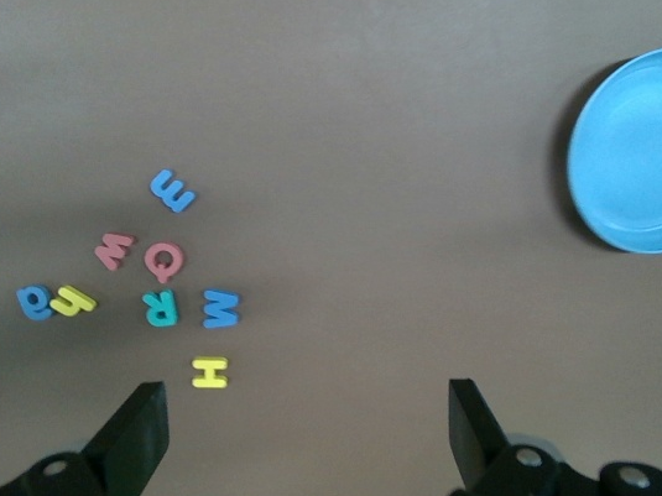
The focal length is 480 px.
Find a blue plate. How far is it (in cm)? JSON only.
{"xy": [652, 137], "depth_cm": 46.7}
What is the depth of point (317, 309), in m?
0.475
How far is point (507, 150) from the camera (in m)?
0.460
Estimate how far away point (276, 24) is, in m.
0.417
